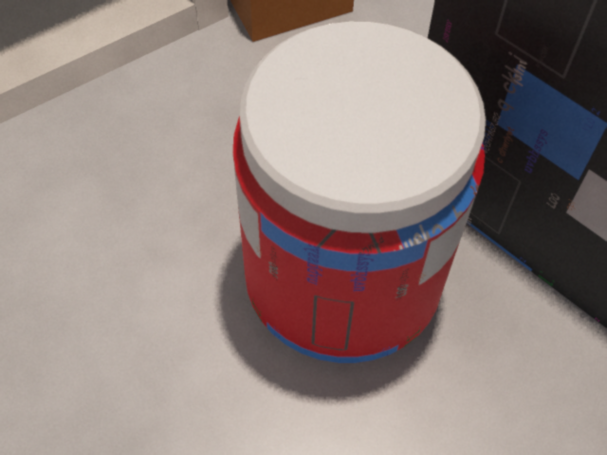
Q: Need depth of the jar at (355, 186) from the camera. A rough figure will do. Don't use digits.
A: two hundred forty millimetres
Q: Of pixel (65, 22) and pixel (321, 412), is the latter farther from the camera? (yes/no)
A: no
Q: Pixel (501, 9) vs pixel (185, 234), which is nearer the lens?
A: pixel (501, 9)
